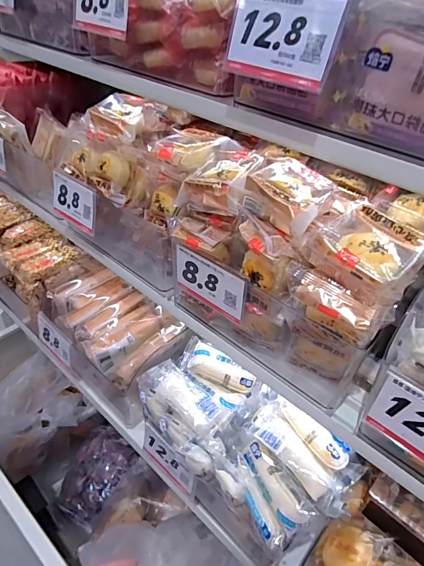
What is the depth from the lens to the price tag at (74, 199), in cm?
52.7
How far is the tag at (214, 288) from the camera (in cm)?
41.1
